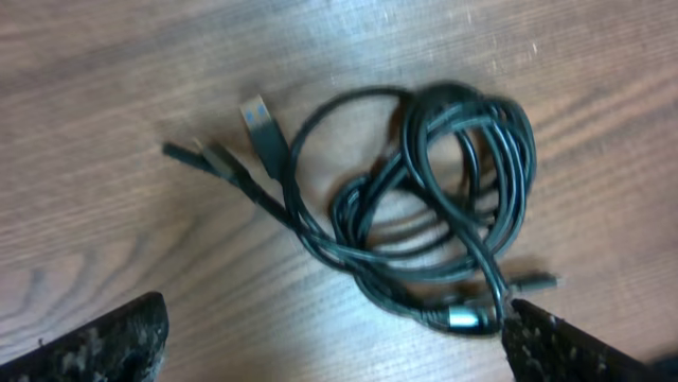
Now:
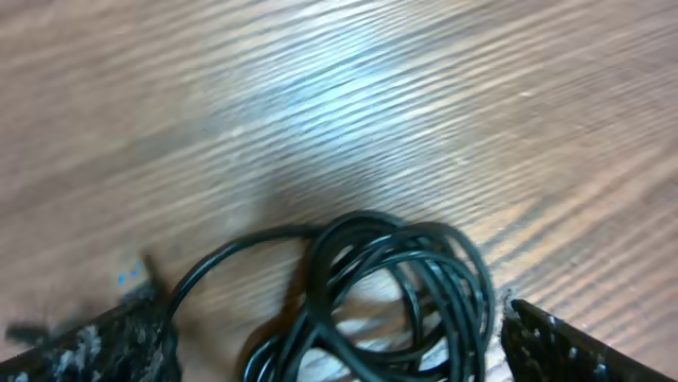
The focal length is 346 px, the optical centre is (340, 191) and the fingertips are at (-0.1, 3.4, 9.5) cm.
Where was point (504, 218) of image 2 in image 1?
[558, 104]
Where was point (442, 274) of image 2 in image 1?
[506, 140]
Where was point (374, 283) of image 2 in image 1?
[440, 145]
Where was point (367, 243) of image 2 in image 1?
[452, 107]
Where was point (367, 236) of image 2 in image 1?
[454, 102]
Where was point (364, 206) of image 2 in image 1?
[448, 78]
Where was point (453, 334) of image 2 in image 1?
[504, 187]
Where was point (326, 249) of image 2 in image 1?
[422, 108]
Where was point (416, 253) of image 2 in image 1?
[487, 121]
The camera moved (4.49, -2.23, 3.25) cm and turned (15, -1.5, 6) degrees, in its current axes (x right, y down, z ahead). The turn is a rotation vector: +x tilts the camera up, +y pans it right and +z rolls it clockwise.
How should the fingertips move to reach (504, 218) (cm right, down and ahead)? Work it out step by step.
Match in image 1: (558, 104)
Lens distortion: small
Corrected for the turn = (558, 104) rotated by (-15, 1.5, -6) degrees = (557, 173)
Shift in x = 557 − 504 = 53 px
Pixels from centre = 557 − 340 = 217 px
Depth = (focal length × move right − pixels from centre × move ahead) ÷ shift = (346 × 4.49 − 217 × 3.25) ÷ 53 = (1553.54 − 705.25) ÷ 53 = 848.29 ÷ 53 = 16.0 cm
Right of the camera = (x − centre x) × depth ÷ focal length = (504 − 340) × 16.0 ÷ 346 = 7.6 cm
Down from the camera = (y − centre y) × depth ÷ focal length = (218 − 191) × 16.0 ÷ 346 = 1.2 cm
Offset = (right, down, depth) − fingertips = (7.6, 1.2, 16.0) − (-0.1, 3.4, 9.5) = (7.7, -2.2, 6.5) cm
Between the fingers? no
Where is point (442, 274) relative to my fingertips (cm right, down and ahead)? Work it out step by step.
Match in image 1: (506, 140)
Lens distortion: small
Corrected for the turn = (506, 140) rotated by (-15, 1.5, -6) degrees = (514, 213)
Shift in x = 514 − 442 = 72 px
Pixels from centre = 514 − 340 = 174 px
Depth = (focal length × move right − pixels from centre × move ahead) ÷ shift = (346 × 4.49 − 174 × 3.25) ÷ 72 = (1553.54 − 565.5) ÷ 72 = 988.04 ÷ 72 = 13.7 cm
Right of the camera = (x − centre x) × depth ÷ focal length = (442 − 340) × 13.7 ÷ 346 = 4.0 cm
Down from the camera = (y − centre y) × depth ÷ focal length = (274 − 191) × 13.7 ÷ 346 = 3.3 cm
Offset = (right, down, depth) − fingertips = (4.0, 3.3, 13.7) − (-0.1, 3.4, 9.5) = (4.1, -0.1, 4.2) cm
Between the fingers? no
